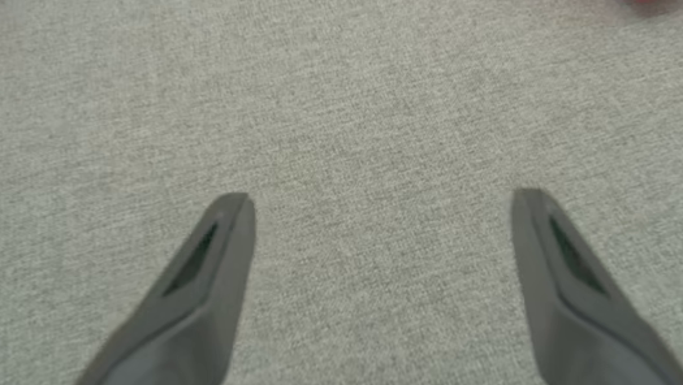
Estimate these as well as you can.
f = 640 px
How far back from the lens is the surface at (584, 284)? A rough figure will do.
approximately 3 inches
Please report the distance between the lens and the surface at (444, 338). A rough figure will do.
approximately 7 inches
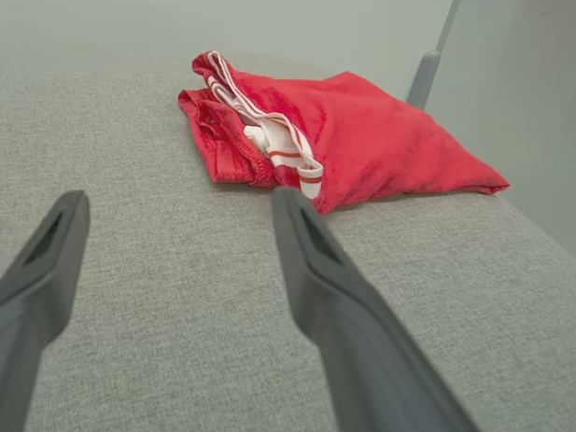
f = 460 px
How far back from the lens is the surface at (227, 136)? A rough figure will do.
approximately 13 inches
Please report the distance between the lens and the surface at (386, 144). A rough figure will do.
approximately 13 inches
